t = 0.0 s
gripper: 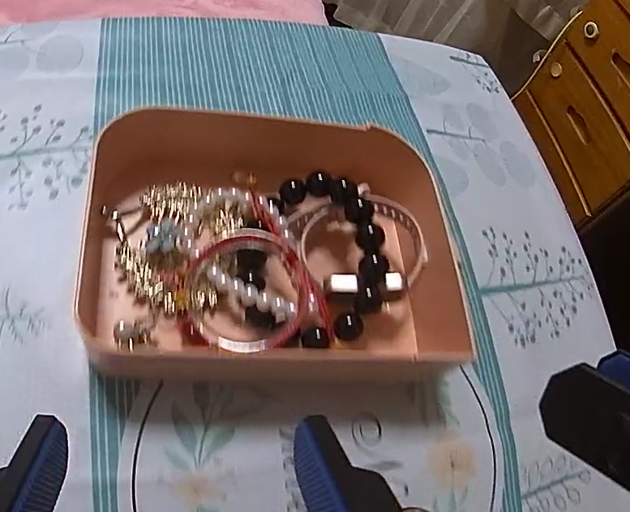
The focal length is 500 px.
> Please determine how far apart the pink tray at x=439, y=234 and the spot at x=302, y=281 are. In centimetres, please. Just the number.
7.9
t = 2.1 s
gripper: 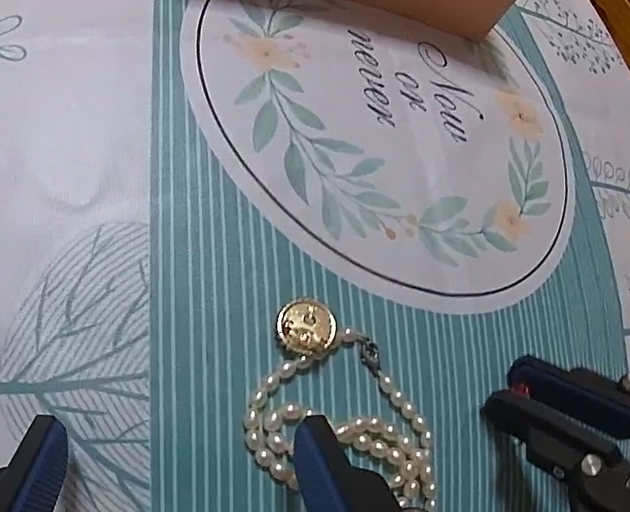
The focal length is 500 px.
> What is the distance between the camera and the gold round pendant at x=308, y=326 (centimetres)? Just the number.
15.8
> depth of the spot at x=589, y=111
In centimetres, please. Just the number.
27.8
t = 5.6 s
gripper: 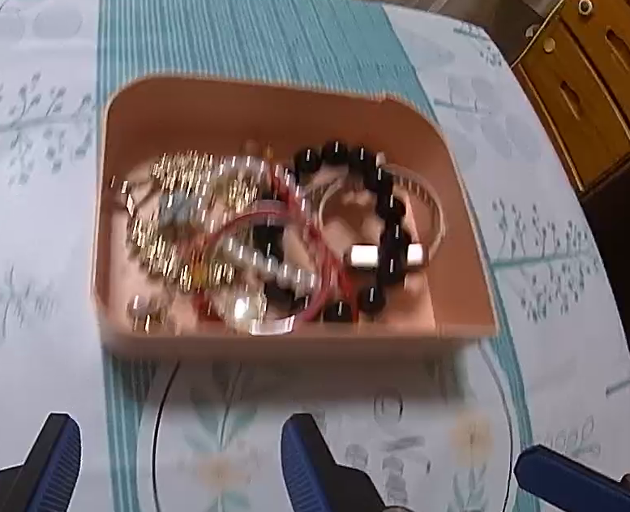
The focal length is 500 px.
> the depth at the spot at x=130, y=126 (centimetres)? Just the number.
22.5
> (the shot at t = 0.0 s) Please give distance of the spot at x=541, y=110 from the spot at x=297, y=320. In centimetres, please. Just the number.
97.2
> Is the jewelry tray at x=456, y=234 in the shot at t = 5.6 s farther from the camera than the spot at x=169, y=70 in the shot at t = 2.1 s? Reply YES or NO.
YES.
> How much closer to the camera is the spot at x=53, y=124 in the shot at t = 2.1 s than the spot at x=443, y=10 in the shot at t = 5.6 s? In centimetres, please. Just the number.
90.3
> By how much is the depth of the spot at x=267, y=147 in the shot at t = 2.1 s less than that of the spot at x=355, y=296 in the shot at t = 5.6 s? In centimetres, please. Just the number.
5.3
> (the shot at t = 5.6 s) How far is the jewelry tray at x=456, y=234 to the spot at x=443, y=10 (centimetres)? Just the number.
100.6
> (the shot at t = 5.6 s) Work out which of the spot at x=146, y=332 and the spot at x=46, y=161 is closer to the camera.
spot at x=146, y=332
